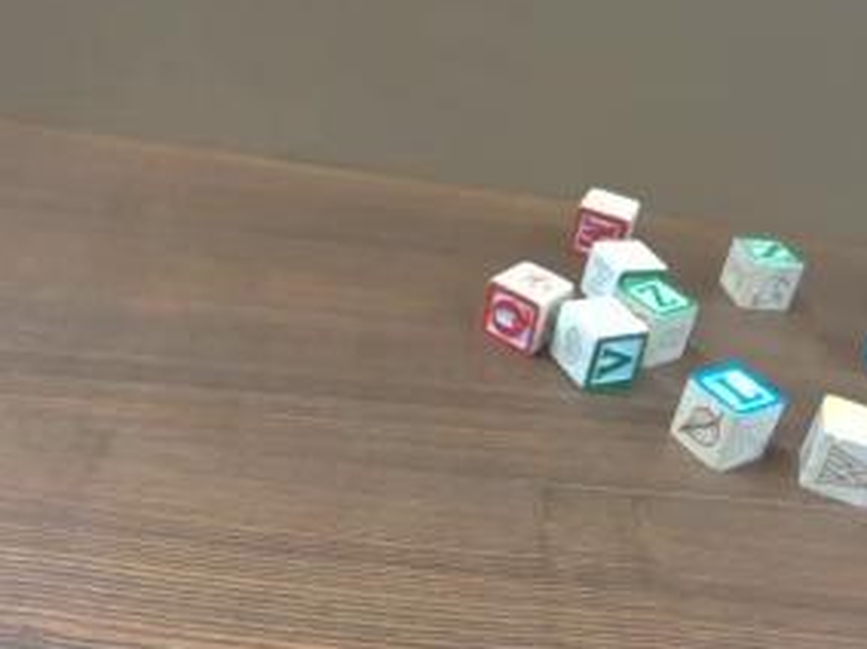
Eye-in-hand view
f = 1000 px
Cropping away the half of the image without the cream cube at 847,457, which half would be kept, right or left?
Right
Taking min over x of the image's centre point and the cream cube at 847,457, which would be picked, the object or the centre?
The centre
